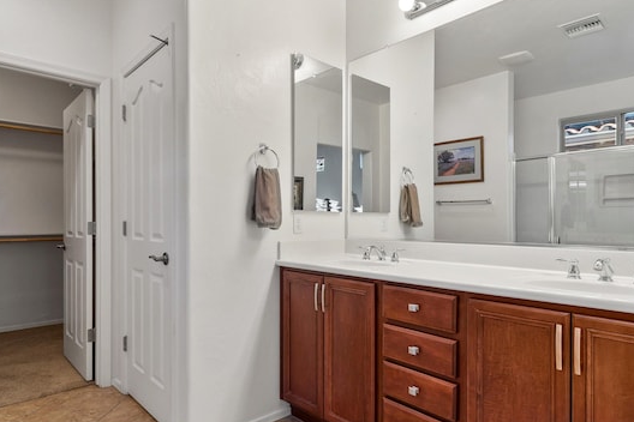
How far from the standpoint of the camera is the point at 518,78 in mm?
1888

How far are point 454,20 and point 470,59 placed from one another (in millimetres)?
224

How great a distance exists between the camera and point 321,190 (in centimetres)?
246

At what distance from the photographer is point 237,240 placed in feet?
6.60

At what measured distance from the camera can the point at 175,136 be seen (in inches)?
75.5

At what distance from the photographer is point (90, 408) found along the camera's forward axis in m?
2.28

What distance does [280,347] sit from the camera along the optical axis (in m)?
2.19

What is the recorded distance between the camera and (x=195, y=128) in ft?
6.15

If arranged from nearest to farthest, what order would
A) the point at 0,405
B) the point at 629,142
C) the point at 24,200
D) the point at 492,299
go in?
the point at 492,299, the point at 629,142, the point at 0,405, the point at 24,200

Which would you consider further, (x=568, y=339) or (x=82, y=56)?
(x=82, y=56)

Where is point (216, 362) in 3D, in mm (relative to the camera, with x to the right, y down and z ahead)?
(-491, 746, 1916)

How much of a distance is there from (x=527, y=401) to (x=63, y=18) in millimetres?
3111

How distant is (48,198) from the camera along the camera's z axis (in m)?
4.02

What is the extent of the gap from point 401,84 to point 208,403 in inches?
79.9

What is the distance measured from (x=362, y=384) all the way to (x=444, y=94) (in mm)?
1539

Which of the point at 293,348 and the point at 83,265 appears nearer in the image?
the point at 293,348

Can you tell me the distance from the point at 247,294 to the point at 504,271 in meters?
1.25

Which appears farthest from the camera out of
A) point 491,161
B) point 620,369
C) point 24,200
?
point 24,200

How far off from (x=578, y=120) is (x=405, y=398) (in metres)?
1.37

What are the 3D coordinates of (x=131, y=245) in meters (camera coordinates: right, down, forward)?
(-1.14, 0.21, 2.44)

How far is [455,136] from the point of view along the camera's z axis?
82.3 inches

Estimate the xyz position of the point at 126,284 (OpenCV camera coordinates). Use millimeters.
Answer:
(-1191, 465, 2477)

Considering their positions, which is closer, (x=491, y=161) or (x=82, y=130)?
(x=491, y=161)
